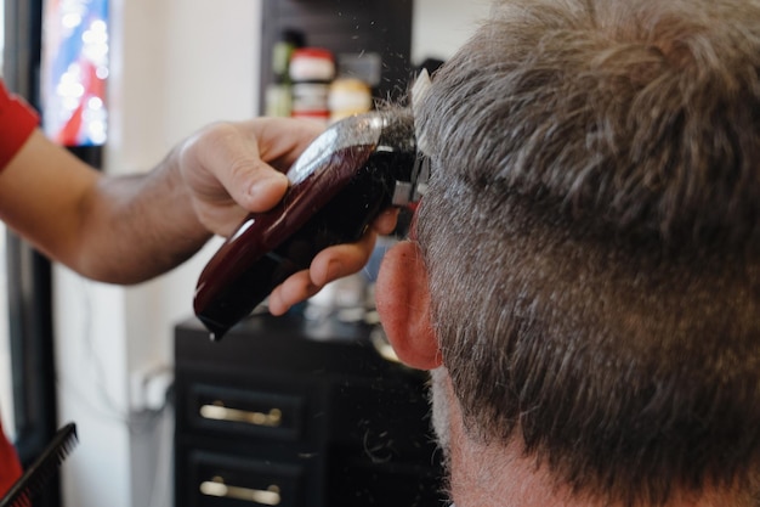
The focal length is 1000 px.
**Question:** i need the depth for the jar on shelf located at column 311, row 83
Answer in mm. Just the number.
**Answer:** 1184

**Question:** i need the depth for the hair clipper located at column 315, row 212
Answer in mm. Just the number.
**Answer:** 531

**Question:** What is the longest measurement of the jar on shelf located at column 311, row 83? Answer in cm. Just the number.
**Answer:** 8.1

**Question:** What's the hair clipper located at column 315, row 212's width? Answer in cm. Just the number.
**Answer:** 4.6

